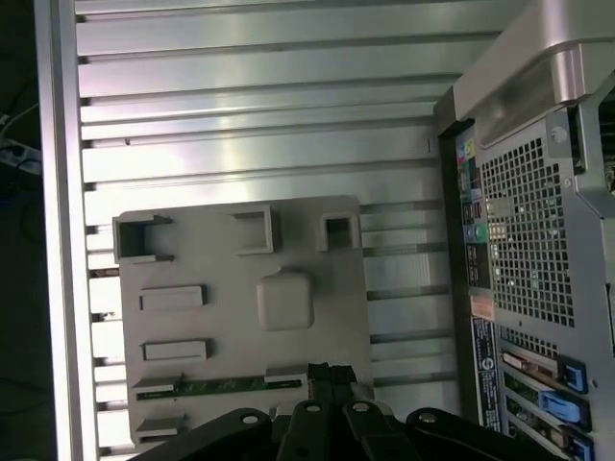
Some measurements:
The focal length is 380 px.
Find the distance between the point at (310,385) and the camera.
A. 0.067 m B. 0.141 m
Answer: B
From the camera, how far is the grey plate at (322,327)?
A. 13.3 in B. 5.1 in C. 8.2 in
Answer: A
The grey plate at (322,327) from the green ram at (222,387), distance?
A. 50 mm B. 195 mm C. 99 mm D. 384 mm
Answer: C
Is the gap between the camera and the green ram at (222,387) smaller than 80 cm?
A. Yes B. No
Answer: A
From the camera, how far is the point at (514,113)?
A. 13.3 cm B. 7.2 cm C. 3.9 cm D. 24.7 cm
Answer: D
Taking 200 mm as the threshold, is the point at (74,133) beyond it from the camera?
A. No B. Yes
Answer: B
